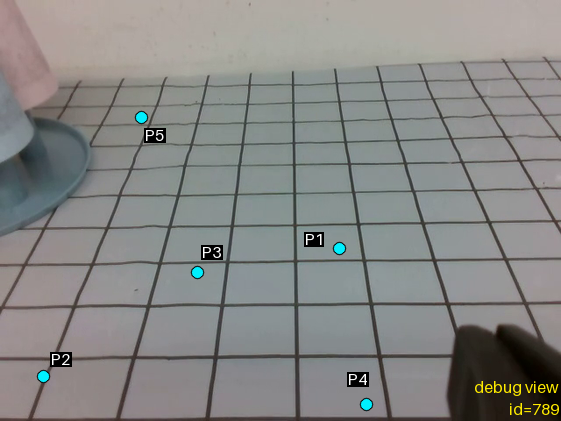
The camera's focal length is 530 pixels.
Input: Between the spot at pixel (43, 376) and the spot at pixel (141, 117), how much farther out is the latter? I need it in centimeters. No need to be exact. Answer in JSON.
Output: {"answer_cm": 20}
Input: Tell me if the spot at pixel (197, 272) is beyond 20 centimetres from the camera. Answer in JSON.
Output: {"answer": true}
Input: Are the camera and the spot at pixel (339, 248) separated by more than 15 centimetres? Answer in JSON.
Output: {"answer": true}
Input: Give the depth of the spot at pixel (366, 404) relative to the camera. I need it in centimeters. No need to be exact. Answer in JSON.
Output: {"answer_cm": 27}
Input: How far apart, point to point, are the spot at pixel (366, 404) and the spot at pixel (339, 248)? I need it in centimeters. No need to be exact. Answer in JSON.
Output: {"answer_cm": 11}
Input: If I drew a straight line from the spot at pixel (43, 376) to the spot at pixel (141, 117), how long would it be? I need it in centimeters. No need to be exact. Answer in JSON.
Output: {"answer_cm": 26}
